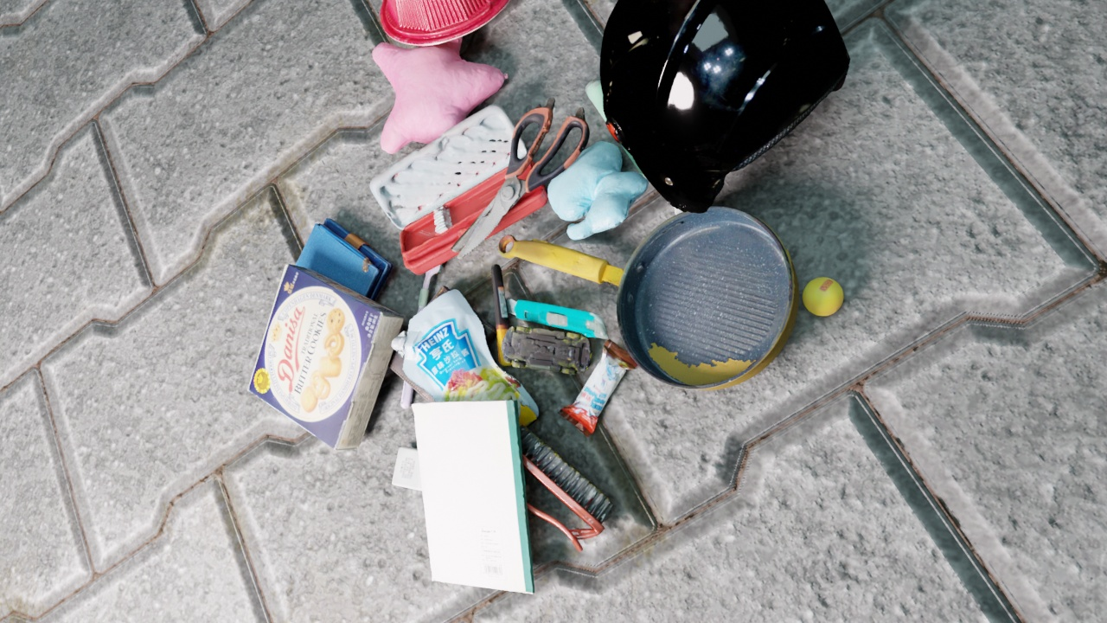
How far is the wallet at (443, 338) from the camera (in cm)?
97.3
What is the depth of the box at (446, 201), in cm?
98.8
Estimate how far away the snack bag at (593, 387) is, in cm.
89.5
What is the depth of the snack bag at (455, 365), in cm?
93.6
